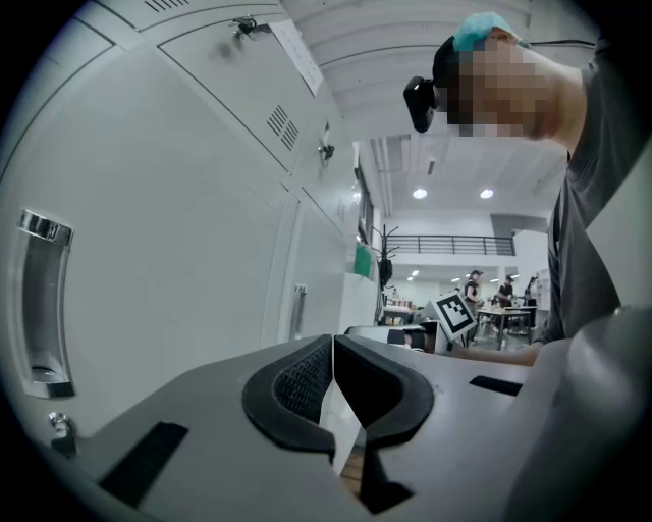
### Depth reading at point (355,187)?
59.8 cm.

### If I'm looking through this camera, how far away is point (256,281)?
18.6 cm.

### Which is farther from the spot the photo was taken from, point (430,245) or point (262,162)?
Point (430,245).

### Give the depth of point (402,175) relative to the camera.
427.1 cm.

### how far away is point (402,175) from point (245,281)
550.6 cm.

